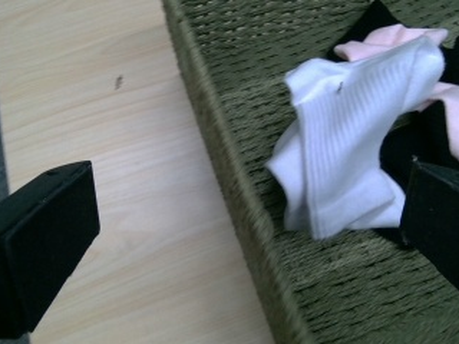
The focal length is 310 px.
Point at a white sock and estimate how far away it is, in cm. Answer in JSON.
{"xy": [352, 96], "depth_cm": 19.5}
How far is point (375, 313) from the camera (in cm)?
21.2
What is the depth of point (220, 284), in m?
0.227
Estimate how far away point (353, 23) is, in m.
0.293
